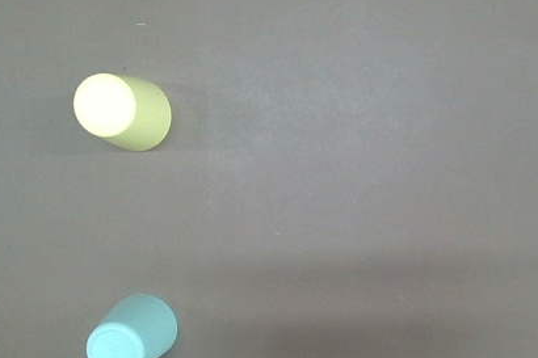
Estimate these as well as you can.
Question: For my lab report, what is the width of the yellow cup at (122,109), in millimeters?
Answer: Close to 63 millimeters.

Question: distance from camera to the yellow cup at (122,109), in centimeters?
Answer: Close to 45.4 centimeters.

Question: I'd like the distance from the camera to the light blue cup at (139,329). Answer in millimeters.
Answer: That's 497 millimeters.

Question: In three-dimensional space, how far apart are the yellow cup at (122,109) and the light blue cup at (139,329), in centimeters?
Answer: Best guess: 21.0 centimeters.

